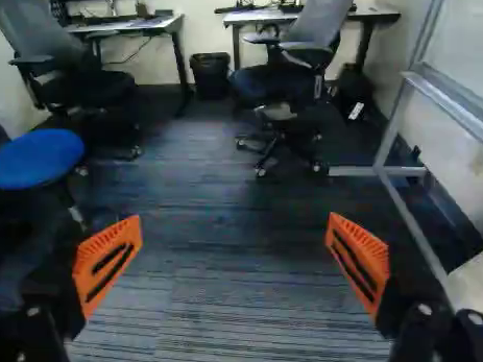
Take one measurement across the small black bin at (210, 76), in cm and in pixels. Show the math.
Physical span ≈ 41.4 cm
Edge pixels: (210, 53), (210, 99)
Span in pixels = 99 − 53 = 46 px
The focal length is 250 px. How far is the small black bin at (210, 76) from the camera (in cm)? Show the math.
Depth = focal length × physical span / span in pixels = 250 × 41.4 / 46 = 225.0 cm
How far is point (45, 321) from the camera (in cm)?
9.9
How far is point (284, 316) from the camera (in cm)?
94.1
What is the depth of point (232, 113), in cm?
223.2
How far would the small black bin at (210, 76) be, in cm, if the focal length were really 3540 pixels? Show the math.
Depth = focal length × physical span / span in pixels = 3540 × 41.4 / 46 = 3186.0 cm
